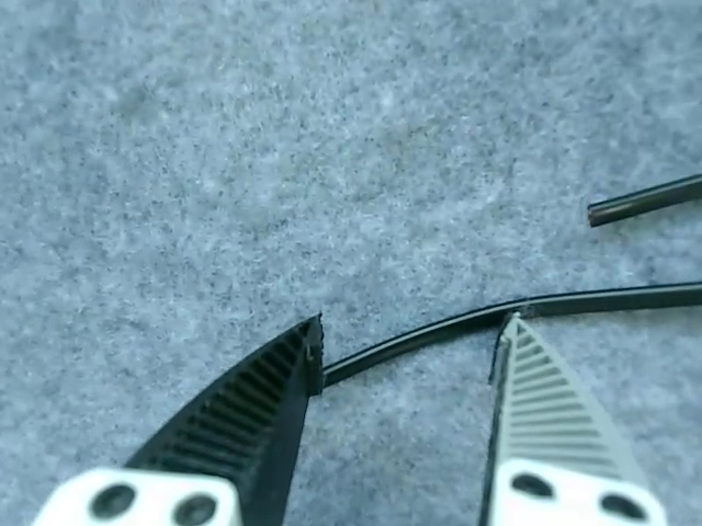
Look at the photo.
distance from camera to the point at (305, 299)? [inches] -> about 6 in
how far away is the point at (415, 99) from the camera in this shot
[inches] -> about 5 in
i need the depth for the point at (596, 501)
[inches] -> about 3 in
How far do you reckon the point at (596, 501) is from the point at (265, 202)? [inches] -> about 4 in
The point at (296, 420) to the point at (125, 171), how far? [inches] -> about 3 in
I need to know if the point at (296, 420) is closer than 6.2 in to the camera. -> yes
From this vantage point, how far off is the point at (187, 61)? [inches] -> about 5 in
